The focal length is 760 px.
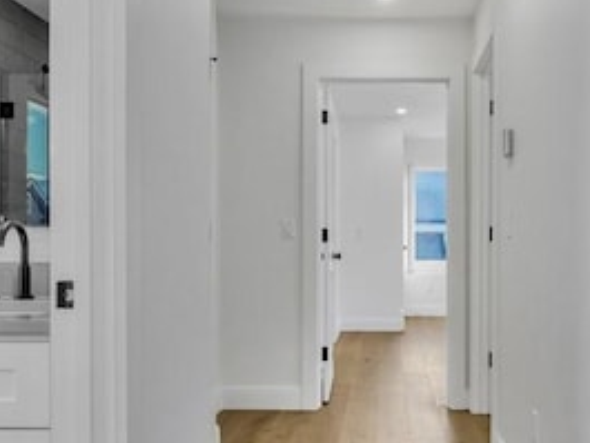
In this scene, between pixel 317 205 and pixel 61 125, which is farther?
pixel 317 205

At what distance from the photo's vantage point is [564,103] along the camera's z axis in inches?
82.4

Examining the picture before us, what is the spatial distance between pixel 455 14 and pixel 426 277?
581cm

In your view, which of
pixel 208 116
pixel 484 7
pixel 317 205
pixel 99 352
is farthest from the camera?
pixel 317 205

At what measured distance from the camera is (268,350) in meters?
4.54

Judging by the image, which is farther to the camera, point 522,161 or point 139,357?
point 522,161

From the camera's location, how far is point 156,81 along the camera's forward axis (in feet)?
6.08

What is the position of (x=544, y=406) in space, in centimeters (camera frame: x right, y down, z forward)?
(80, 60, 233)

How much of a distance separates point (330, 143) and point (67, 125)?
3417mm

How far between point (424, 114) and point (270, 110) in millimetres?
4065

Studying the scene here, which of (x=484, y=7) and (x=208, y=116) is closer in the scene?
(x=208, y=116)

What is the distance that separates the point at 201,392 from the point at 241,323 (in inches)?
91.5

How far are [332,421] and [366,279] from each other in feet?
15.2

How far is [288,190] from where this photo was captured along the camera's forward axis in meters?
4.57

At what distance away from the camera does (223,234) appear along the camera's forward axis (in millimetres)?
4595

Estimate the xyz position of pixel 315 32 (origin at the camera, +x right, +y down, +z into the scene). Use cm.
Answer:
(14, -112, 460)

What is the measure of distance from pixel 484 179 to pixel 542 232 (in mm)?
1775

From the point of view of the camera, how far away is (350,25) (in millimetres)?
4567

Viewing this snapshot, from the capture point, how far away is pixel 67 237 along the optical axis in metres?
1.60

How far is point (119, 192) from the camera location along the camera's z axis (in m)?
1.60

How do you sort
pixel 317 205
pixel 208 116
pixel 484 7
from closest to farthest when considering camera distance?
pixel 208 116 < pixel 484 7 < pixel 317 205

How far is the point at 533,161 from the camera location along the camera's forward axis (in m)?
2.55

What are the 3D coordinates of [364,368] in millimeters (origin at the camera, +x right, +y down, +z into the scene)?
(565, 1183, 6027)
